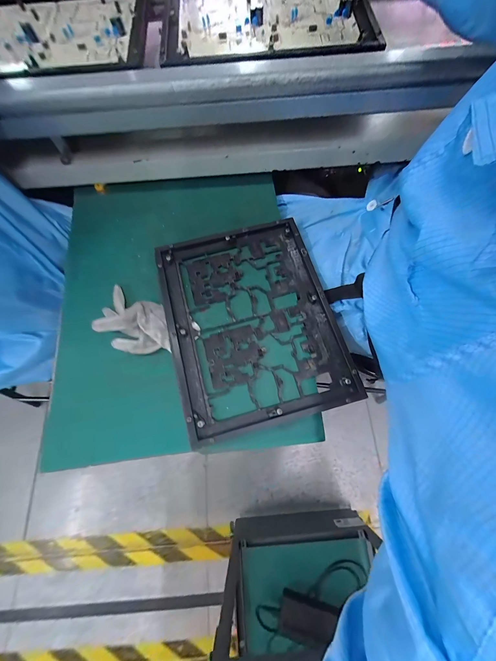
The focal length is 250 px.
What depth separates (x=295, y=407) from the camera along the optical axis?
363 millimetres

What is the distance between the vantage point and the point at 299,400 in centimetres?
37.0

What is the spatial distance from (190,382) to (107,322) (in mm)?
170

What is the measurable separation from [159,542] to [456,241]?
1.110m

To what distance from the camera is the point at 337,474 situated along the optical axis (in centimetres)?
88.4

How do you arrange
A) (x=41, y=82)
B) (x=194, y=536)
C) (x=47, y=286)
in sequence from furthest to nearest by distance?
1. (x=194, y=536)
2. (x=47, y=286)
3. (x=41, y=82)

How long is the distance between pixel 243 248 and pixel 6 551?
1261 mm

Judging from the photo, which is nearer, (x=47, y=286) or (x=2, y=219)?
(x=2, y=219)

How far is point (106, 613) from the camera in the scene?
78.4cm

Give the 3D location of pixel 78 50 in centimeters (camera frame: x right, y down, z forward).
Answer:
(-26.6, -44.0, 39.1)

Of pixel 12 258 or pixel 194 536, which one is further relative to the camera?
pixel 194 536

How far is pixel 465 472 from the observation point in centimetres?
16.2

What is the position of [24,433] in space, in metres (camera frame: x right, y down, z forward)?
(-0.842, 0.388, 0.937)

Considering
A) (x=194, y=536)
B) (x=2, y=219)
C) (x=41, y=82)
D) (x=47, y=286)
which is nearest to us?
(x=41, y=82)

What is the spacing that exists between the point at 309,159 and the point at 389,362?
437 mm

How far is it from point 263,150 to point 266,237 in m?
0.162

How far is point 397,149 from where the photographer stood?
19.34 inches

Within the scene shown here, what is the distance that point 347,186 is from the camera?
21.46 inches

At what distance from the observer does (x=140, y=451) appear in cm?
35.7

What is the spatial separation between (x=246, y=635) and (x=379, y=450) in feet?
2.083

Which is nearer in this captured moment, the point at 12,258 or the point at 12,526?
the point at 12,258

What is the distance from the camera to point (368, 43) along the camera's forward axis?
376 millimetres

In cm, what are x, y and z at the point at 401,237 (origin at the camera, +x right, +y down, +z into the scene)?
(16.1, -9.8, 26.2)
